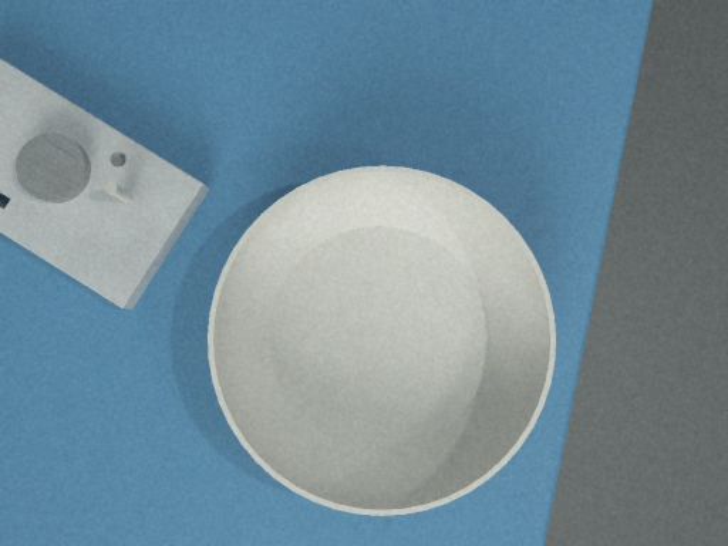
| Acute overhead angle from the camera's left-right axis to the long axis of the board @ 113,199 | 32° |
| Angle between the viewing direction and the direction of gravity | 4° |
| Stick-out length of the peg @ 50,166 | 0.7 cm |
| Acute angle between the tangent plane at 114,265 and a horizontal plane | 0° |
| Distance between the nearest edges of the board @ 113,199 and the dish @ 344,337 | 3.3 cm |
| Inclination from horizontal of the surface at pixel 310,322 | 0° |
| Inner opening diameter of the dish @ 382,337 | 12.8 cm |
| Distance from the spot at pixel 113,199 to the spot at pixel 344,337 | 11.2 cm |
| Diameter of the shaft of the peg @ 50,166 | 2.8 cm |
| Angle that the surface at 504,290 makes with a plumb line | 45° |
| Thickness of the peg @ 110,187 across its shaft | 0.5 cm |
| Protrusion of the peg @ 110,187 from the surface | 2.0 cm |
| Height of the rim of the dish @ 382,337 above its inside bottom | 3.1 cm |
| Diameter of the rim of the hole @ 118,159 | 0.7 cm |
